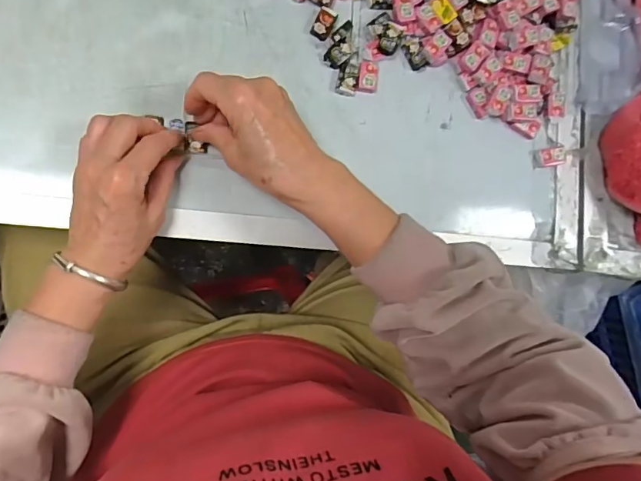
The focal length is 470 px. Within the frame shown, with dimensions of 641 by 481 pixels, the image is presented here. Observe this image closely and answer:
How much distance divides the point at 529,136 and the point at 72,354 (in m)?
0.437

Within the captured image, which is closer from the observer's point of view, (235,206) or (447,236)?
(235,206)

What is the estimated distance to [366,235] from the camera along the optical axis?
13.09 inches

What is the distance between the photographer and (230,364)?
1.274 feet

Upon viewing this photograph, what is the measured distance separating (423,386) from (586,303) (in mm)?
308

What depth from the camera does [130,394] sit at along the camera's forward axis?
0.390 m

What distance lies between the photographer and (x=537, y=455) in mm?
279

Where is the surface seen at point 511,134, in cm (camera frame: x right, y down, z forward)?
(17.8, -10.1, 46.8)

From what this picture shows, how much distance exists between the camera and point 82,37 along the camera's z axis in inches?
14.31

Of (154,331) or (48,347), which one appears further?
(154,331)

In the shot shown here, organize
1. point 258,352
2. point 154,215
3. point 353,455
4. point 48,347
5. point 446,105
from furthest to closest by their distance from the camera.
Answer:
point 446,105
point 258,352
point 154,215
point 48,347
point 353,455

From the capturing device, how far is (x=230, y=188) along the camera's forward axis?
1.312 ft

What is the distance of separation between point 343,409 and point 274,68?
0.284 m

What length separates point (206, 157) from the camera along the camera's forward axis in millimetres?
391

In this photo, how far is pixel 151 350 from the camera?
42.9cm

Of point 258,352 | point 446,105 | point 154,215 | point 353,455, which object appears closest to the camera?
point 353,455

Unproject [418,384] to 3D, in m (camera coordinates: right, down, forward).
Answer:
(0.071, 0.106, 0.365)

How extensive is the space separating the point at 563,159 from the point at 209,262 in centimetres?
71.7

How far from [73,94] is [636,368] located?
33.92 inches

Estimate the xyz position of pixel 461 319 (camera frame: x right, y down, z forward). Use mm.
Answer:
(91, 52, 326)

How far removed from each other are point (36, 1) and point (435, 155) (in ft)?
1.211

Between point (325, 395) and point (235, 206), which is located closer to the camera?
point (325, 395)

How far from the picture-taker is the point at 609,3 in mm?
493
